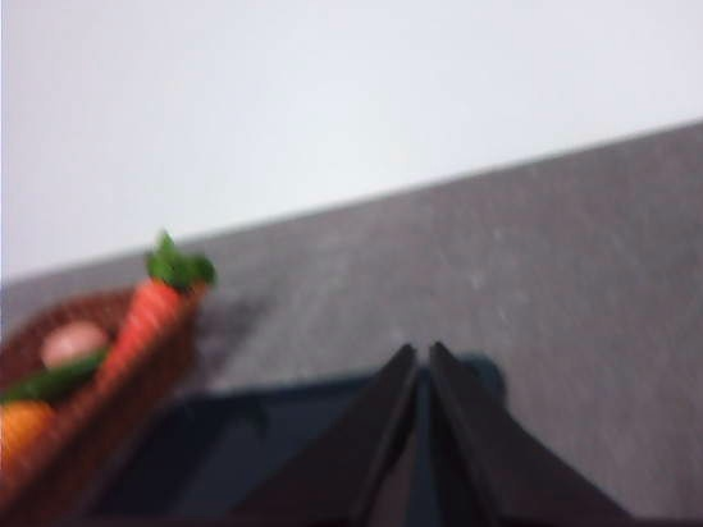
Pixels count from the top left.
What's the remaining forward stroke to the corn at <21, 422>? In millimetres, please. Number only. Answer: 241
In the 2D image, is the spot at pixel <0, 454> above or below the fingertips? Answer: below
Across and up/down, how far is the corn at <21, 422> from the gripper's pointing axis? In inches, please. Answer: left: 11.6, then down: 8.7
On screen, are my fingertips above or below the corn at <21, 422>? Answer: above
